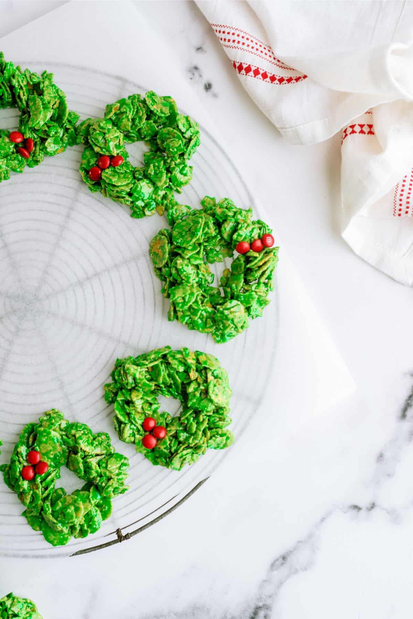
Width-wise, the green cornflake wreath cookie at <197, 276> comes in at 7.2 cm.
The physical length of the red candy cluster at <255, 244> comes to roughly 2.3 cm.
Measured point to point, the red candy cluster at <255, 244> and the green cornflake wreath cookie at <197, 276> are 3.9 cm apart.
